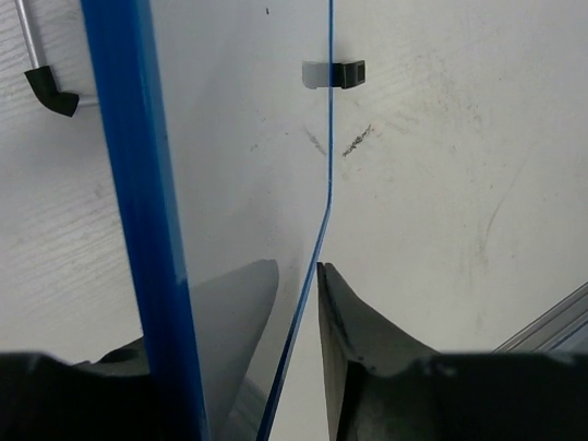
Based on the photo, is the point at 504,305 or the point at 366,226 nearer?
the point at 366,226

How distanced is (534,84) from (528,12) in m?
0.056

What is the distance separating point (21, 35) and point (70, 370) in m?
0.209

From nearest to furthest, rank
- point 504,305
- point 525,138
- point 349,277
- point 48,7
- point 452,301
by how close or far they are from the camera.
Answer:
point 48,7 → point 349,277 → point 525,138 → point 452,301 → point 504,305

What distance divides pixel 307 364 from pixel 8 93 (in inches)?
10.37

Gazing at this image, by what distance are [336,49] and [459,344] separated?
308 mm

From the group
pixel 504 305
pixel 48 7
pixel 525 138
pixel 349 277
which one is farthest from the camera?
pixel 504 305

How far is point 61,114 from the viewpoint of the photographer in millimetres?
211

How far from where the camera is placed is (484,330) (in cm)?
42.8

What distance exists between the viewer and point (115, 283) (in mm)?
252

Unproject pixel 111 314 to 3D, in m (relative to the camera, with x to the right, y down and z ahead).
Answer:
(-0.109, 0.057, 0.258)

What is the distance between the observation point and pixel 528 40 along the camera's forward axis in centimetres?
31.9

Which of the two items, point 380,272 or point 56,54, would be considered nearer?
point 56,54

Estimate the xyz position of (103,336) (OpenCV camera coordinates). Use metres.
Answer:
(-0.116, 0.070, 0.260)

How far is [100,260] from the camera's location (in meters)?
0.244

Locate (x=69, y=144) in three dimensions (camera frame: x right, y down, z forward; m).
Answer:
(-0.113, -0.038, 0.217)

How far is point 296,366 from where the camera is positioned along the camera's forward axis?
33.4 cm

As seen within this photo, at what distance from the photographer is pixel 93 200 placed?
231 millimetres

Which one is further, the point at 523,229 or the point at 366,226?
the point at 523,229

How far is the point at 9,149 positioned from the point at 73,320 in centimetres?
10.2

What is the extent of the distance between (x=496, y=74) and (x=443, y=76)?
5.2cm

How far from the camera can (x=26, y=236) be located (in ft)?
0.733

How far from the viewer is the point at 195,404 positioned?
6.4 centimetres
